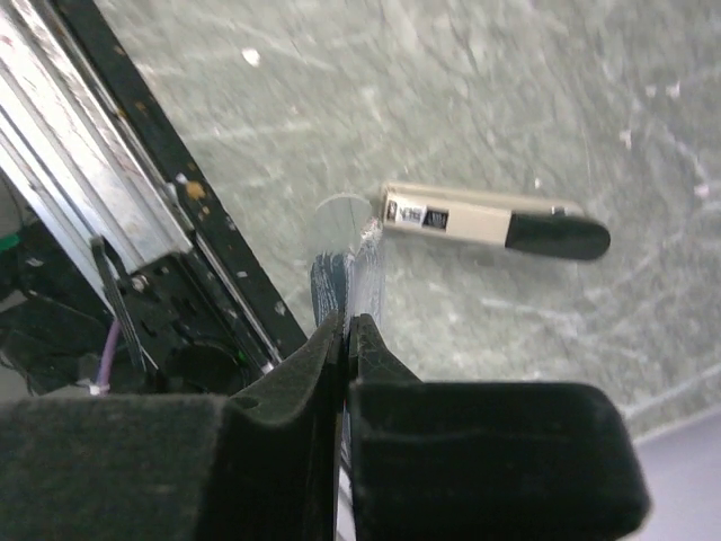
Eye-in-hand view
Operator: Depth of the black cap at (559, 236) from the viewer (centimeters)? Roughly is fine. Tell me briefly.
Robot: Roughly 28 centimeters.
Operator: For this image, determine the depth of the spot at pixel (419, 240). (in centimeters) Roughly is fine. Tell me briefly.
Robot: Somewhere near 34 centimeters.
Operator: Depth estimate for the spot at pixel (407, 175), please. (in centimeters) Roughly is fine. Tell me briefly.
Robot: 32 centimeters from the camera.
